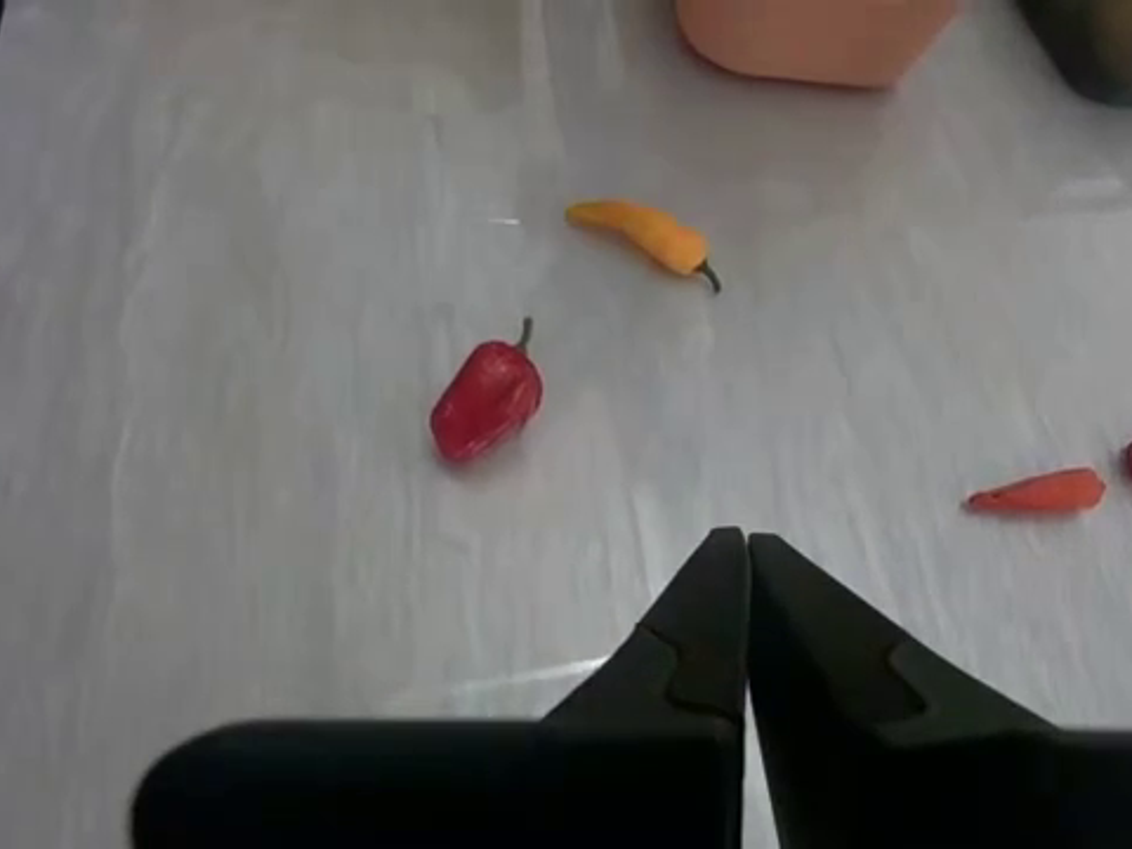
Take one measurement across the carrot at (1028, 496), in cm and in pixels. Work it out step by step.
Actual span ~ 5.4 cm
Edges: (967, 505), (1105, 485)
Span in pixels = sqrt((1105 - 967)**2 + (505 - 485)**2) = 139 px
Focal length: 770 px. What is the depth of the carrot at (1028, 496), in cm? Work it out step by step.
Depth = focal length * actual span / span in pixels = 770 * 5.4 / 139 = 29.9 cm
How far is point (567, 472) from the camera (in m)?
0.249
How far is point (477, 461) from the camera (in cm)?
24.3
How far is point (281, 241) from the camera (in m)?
0.259
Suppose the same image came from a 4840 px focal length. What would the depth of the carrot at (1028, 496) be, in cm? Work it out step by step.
Depth = focal length * actual span / span in pixels = 4840 * 5.4 / 139 = 188.0 cm
